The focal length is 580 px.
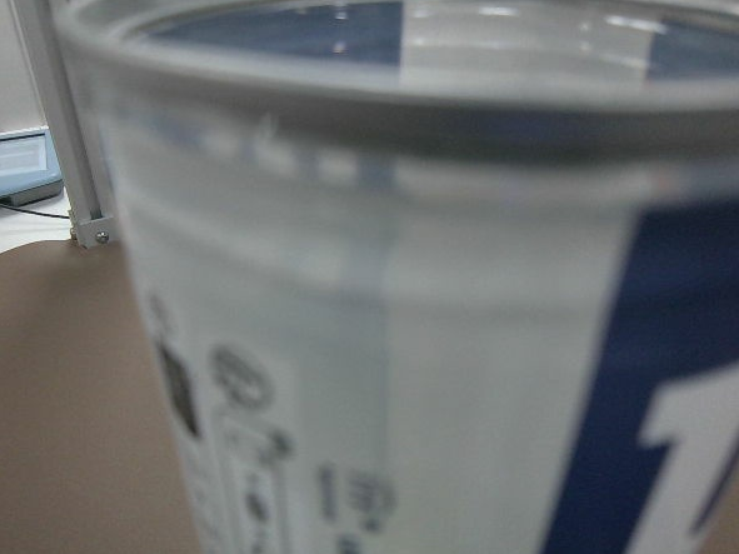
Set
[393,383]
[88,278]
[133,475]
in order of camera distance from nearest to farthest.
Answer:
[393,383], [133,475], [88,278]

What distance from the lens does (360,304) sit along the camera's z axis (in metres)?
0.128

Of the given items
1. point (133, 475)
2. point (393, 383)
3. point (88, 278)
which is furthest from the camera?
point (88, 278)

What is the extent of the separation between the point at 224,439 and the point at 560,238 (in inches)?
3.99

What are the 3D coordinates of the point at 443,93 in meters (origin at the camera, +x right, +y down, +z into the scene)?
(0.018, -0.044, 0.139)

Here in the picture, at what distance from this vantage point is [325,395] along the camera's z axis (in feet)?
0.437

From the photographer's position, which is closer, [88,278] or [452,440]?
[452,440]

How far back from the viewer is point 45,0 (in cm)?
37.8

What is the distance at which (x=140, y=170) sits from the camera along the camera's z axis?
164mm

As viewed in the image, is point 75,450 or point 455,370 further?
point 75,450

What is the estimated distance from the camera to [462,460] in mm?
140

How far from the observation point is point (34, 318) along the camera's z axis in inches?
15.43

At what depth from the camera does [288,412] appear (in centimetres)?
13.8

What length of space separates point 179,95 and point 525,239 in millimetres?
95

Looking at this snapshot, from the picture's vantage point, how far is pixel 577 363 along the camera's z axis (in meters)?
0.147

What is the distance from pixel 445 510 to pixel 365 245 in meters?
0.069

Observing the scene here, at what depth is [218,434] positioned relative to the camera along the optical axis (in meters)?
0.157

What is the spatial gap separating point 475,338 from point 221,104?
8.5 cm

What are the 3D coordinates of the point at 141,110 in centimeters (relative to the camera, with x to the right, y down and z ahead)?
(-6.3, -4.6, 16.0)

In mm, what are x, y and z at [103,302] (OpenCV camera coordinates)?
(-189, 18, 409)

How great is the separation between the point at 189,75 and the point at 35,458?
9.53 inches

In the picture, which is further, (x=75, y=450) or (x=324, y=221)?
(x=75, y=450)

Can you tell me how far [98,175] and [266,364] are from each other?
37.1 centimetres
